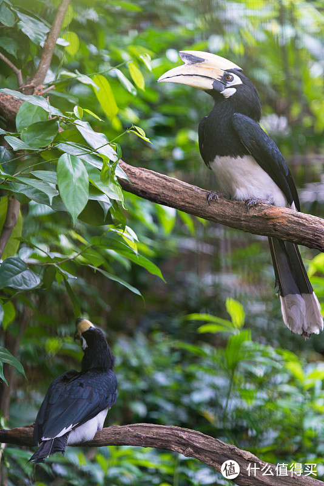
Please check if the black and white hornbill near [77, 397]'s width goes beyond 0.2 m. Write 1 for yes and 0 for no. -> 0
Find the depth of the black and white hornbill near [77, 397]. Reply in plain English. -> About 1.47 m.
